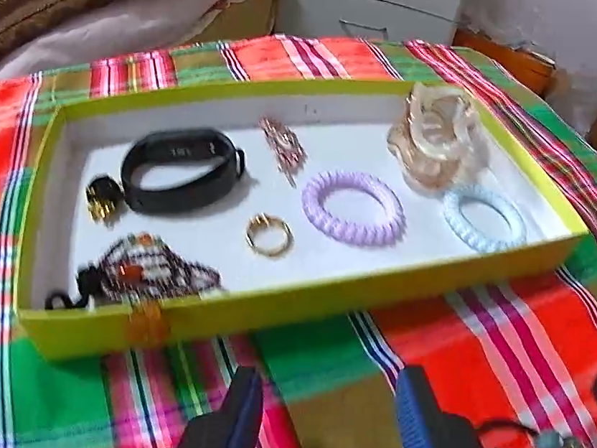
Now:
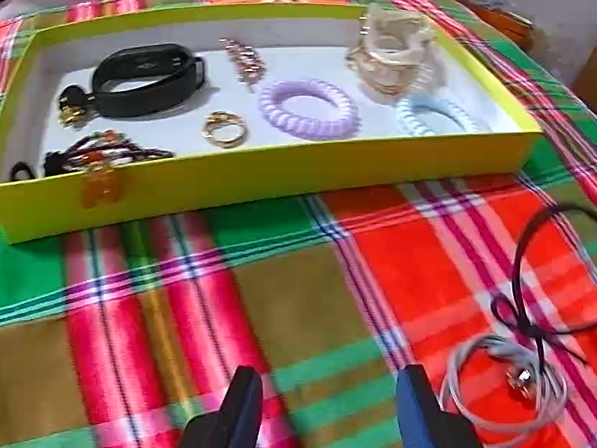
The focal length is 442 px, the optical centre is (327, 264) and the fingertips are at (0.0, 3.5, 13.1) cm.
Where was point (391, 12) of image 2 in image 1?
[433, 89]
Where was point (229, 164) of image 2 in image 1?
[279, 294]
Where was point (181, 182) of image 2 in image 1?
[229, 310]
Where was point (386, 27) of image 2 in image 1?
[430, 107]
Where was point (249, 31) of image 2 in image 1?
[287, 109]
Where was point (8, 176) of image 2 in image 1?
[42, 299]
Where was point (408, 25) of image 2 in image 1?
[451, 103]
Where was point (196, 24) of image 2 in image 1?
[231, 101]
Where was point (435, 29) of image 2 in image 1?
[476, 104]
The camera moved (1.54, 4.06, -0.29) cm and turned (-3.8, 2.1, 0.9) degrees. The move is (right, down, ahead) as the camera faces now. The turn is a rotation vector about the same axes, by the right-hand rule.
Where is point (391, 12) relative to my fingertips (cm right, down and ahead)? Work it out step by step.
Same point in image 1: (433, 89)
Lens distortion: too large to triangulate
Depth ≈ 27.0 cm
Right of the camera ≈ 4.5 cm
Down from the camera ≈ -17.5 cm
From the fingertips = (right, down, depth) - fingertips = (4.5, -17.5, 27.0) - (0.0, 3.5, 13.1) = (4.5, -21.0, 13.9) cm
Between the fingers? no
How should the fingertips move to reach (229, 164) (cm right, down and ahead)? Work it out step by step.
Same point in image 1: (279, 294)
Lens distortion: small
With the camera's turn undone = (279, 294) rotated by (3.8, -2.1, -0.9) degrees = (263, 266)
Disparity in y = 266 - 164 = 102 px
Pixels from centre = 266 - 264 = 2 px
Depth = (focal length · move down - pixels from centre · move ahead) / disparity = (442 · 4.06 - 2 · (-0.29)) / 102 = (1794.52 - (-0.58)) / 102 = 1795.1 / 102 = 17.6 cm
Right of the camera ≈ -4.0 cm
Down from the camera ≈ -4.1 cm
From the fingertips = (right, down, depth) - fingertips = (-4.0, -4.1, 17.6) - (0.0, 3.5, 13.1) = (-4.0, -7.6, 4.5) cm
Between the fingers? no
